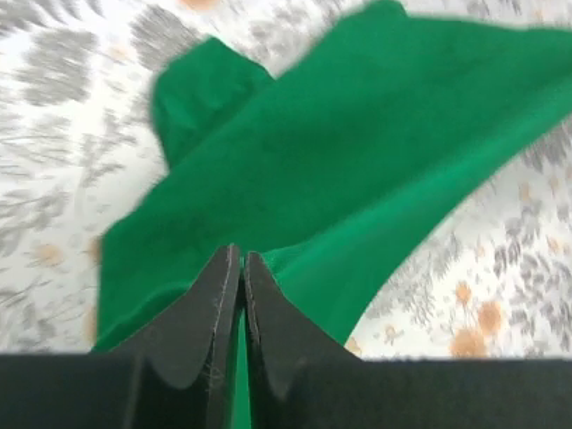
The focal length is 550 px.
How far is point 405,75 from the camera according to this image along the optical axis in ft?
1.652

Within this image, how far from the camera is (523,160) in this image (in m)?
0.597

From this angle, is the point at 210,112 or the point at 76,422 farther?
the point at 210,112

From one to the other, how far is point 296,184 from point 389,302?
0.467ft

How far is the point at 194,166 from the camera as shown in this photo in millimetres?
421

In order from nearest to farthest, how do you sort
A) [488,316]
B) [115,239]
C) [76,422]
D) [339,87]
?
[76,422] < [115,239] < [339,87] < [488,316]

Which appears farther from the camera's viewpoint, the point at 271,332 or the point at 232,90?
the point at 232,90

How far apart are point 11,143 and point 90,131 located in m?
0.057

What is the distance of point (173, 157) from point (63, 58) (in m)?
0.114

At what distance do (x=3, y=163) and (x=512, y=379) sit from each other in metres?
0.409

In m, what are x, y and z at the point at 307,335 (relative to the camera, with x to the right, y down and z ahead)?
(0.003, 0.019, 0.088)

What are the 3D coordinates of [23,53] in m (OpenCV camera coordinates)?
(-0.198, -0.121, 0.395)

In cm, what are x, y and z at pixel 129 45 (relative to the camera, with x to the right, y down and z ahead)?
(-12.6, -13.7, 43.1)

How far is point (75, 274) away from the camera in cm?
38.8

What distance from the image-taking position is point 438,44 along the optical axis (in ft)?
1.728

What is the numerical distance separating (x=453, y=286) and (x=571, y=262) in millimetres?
161

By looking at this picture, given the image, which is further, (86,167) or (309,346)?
(86,167)

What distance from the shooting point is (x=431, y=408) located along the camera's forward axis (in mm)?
32

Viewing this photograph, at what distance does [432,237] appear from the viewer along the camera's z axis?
529mm

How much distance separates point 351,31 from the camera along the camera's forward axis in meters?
0.506

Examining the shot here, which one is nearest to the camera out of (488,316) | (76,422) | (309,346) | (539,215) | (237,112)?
(76,422)

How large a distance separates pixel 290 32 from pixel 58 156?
0.775ft

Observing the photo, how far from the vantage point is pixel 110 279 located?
0.396 meters
